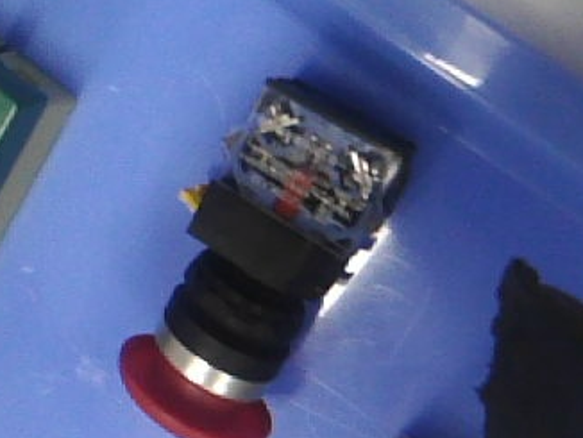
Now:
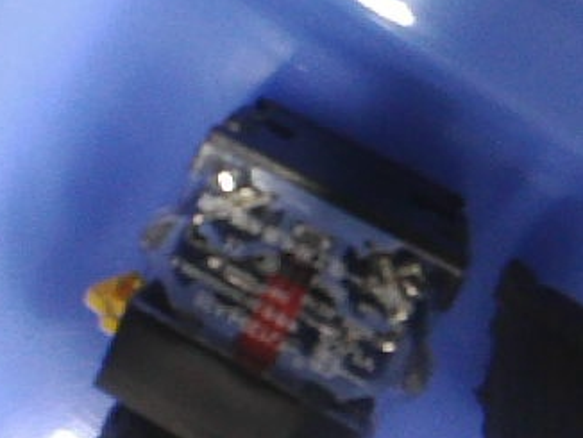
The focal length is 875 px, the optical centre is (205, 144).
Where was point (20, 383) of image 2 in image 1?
[123, 269]
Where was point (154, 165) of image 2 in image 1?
[226, 122]
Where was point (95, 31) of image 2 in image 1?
[197, 35]
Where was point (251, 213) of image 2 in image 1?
[287, 128]
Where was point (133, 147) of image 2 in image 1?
[214, 110]
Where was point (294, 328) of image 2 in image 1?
[307, 196]
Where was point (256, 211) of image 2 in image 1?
[290, 128]
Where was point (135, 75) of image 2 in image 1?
[219, 64]
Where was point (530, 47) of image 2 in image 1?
[444, 41]
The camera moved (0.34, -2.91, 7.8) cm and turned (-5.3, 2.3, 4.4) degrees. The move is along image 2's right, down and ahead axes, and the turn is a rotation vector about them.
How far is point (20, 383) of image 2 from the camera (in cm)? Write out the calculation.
In image 1: (123, 269)
Lens distortion: small
With the camera's turn undone = (123, 269) rotated by (5.3, -2.3, -4.4) degrees = (95, 195)
Disparity in y = 195 - 383 = -188 px
Pixels from centre = 195 - 144 = 51 px
Depth = (focal length * move down - pixels from centre * move ahead) / disparity = (875 * (-2.91) - 51 * 7.8) / (-188) = (-2546.25 - 397.8) / (-188) = -2944.05 / (-188) = 15.7 cm
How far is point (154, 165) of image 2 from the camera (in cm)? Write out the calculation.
In image 1: (226, 122)
Lens distortion: small
With the camera's turn undone = (226, 122) rotated by (5.3, -2.3, -4.4) degrees = (186, 40)
Disparity in y = 40 - 165 = -125 px
Pixels from centre = 40 - 144 = -104 px
Depth = (focal length * move down - pixels from centre * move ahead) / disparity = (875 * (-2.91) - (-104) * 7.8) / (-125) = (-2546.25 - (-811.2)) / (-125) = -1735.05 / (-125) = 13.9 cm
